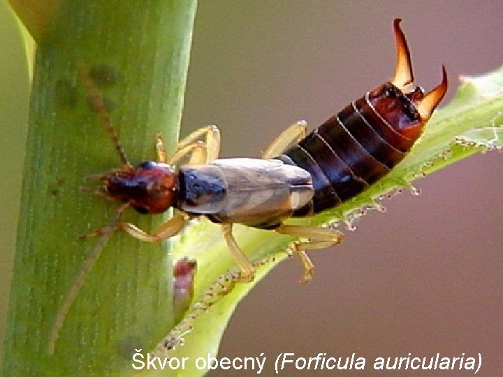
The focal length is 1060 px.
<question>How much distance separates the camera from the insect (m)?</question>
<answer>approx. 0.043m</answer>
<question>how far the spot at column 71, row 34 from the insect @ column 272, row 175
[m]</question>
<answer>approx. 0.016m</answer>
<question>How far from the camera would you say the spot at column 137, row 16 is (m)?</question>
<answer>approx. 0.030m</answer>
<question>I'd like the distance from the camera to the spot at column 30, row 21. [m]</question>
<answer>approx. 0.029m</answer>
